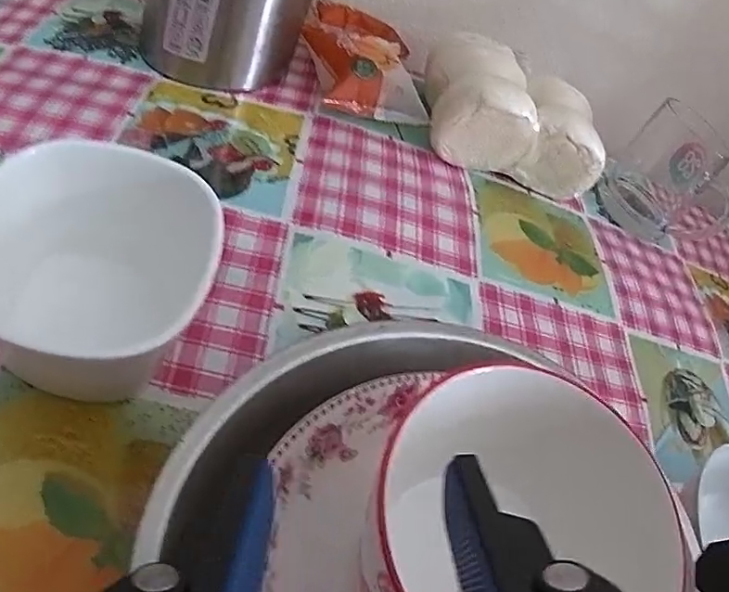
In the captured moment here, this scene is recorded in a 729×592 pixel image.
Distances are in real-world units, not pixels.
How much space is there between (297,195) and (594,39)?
0.38 metres

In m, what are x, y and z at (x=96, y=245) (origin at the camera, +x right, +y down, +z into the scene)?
(-0.132, -0.026, 0.260)

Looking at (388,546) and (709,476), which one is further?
(709,476)

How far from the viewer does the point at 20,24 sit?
0.37 metres

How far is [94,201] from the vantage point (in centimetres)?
24.4

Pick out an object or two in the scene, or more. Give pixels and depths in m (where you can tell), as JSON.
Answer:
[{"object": "orange snack packet", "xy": [356, 57], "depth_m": 0.402}, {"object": "square white bowl", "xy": [83, 267], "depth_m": 0.259}, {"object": "wide metal pan", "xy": [209, 484]}, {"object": "red-rimmed white bowl", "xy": [527, 484], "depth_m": 0.206}]

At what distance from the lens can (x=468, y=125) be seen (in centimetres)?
39.9

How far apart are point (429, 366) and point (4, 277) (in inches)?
7.58

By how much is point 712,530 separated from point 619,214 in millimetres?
303

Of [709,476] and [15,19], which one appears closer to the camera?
[709,476]

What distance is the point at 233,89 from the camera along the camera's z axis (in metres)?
0.40

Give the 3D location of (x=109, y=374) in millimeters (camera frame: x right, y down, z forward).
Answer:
(-92, 27, 189)

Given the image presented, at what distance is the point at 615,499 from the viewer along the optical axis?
0.18m

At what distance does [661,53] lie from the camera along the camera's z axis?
509 millimetres

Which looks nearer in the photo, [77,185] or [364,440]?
[364,440]

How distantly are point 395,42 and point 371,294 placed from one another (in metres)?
0.27

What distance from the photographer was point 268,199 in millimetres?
338

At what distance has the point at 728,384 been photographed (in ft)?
1.31
